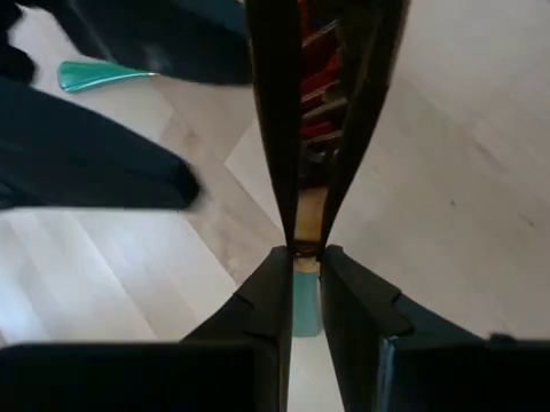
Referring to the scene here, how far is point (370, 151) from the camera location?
0.165 m

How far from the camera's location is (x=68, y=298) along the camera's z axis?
326 millimetres

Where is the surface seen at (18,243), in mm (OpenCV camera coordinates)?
(-252, 37, 361)

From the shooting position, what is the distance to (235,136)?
0.666 feet

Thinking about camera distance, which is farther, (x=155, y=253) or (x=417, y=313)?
(x=155, y=253)

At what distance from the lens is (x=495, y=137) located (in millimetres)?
139

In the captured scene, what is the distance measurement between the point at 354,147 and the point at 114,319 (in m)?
0.279

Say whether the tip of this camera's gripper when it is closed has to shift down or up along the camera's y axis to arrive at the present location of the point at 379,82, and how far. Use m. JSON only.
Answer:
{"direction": "up", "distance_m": 0.040}

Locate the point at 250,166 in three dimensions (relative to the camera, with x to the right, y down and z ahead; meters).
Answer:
(-0.013, -0.021, 0.201)

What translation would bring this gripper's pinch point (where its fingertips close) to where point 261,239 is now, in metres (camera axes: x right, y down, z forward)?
(-0.016, 0.000, 0.094)

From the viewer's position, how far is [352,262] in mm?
93

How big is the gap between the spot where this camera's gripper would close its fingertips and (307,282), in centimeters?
0.4

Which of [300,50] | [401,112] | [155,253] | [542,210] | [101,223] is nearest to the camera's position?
[300,50]

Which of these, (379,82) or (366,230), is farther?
(366,230)

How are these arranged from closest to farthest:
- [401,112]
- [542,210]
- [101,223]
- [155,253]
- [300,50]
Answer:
[300,50] < [542,210] < [401,112] < [155,253] < [101,223]

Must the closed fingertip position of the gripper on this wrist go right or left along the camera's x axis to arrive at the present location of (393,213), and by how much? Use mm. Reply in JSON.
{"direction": "right", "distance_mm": 43}

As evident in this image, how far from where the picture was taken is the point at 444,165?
0.150m

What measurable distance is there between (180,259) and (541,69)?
0.207m

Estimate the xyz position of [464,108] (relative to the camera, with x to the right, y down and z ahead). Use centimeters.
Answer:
(7.3, -3.8, 14.4)

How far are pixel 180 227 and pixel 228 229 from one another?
4.0 cm

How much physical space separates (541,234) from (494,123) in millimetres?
44

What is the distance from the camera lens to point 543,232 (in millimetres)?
136

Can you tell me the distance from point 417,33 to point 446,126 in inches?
1.52

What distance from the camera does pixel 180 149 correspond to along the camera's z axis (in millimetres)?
226

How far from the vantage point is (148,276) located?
0.261m

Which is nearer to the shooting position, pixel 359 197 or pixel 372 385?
pixel 372 385
